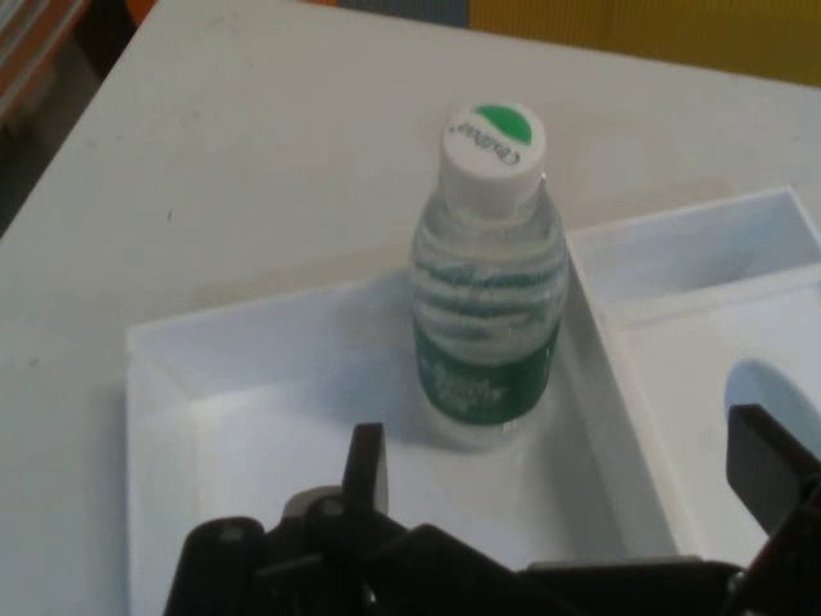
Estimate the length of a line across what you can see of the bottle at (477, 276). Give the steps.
Actual span ~ 5.6 cm
Edge pixels: (412, 276), (567, 276)
Span in the image = 567 - 412 = 155 px
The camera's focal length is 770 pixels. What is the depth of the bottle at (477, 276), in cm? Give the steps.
Distance = focal length * actual span / span in the image = 770 * 5.6 / 155 = 27.8 cm
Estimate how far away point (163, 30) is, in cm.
55.9
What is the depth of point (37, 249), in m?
0.465
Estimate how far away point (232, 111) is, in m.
0.515
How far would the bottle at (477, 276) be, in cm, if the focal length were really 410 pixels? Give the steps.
Distance = focal length * actual span / span in the image = 410 * 5.6 / 155 = 14.8 cm
